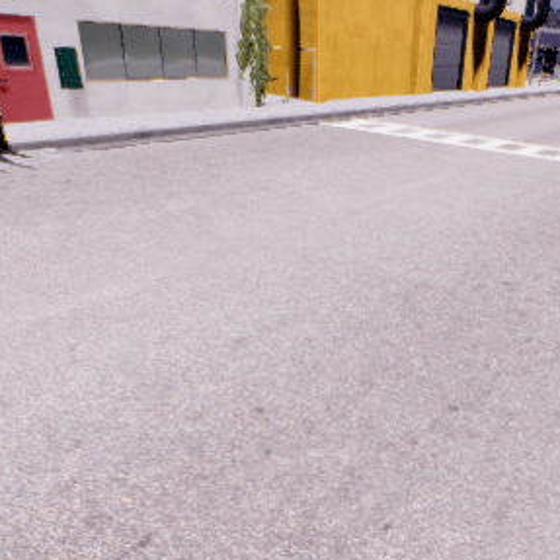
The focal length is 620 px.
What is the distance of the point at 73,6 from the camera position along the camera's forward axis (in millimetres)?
20070

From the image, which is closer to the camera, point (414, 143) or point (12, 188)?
point (12, 188)

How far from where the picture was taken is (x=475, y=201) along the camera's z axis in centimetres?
1401

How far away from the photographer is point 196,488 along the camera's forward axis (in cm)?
467

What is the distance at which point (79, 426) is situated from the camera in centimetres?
556

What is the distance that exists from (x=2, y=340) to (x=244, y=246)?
413 centimetres

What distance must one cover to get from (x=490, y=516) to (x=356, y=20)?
3083 cm

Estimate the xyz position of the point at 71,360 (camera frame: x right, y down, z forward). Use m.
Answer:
(-2.00, 0.85, 6.74)

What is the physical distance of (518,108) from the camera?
1485 inches

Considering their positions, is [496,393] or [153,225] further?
[153,225]

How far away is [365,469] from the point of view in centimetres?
479

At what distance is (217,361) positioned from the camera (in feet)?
21.8

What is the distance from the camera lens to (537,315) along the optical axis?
784 cm

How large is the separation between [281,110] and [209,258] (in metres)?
17.3

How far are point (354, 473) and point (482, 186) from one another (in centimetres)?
1243

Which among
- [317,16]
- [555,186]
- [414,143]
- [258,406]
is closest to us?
[258,406]

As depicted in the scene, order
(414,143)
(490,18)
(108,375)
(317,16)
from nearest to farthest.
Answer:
(108,375) → (414,143) → (317,16) → (490,18)

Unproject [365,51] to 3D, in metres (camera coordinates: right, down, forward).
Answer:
(4.45, -10.73, 33.05)

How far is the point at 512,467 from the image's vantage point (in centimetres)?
472

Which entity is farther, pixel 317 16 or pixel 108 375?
pixel 317 16

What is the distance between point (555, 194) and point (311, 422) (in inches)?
479

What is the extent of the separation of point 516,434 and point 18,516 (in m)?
3.92

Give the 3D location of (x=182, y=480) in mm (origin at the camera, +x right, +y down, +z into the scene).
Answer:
(-732, 1522, 4768)
